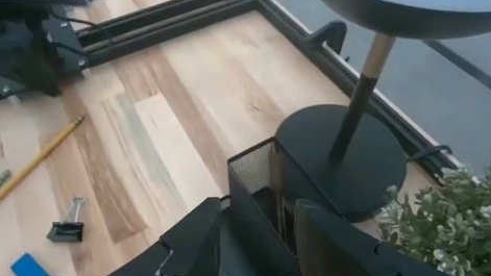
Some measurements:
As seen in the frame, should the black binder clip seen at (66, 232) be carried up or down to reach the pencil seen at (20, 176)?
Up
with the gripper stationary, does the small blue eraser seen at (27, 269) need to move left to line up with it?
No
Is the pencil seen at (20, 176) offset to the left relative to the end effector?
Yes
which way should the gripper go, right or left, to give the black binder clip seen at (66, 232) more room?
Right
